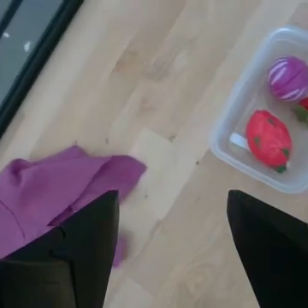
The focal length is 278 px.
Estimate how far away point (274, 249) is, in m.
0.074
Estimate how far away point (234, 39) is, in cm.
38.3
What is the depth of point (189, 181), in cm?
37.7
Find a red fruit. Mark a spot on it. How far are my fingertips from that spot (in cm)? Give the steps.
Where the fingertips would meet: at (176, 205), depth ~ 11.0 cm
Red fruit: at (269, 140), depth ~ 31.2 cm
Ahead = object depth - fingertip depth = 31.2 - 11.0 = 20.2 cm
Right of the fingertips ~ 12.4 cm
Down from the fingertips ~ -3.8 cm
Distance = sqrt(ahead**2 + right**2 + down**2) = sqrt(20.2**2 + 12.4**2 + (-3.8)**2) = 24.0 cm
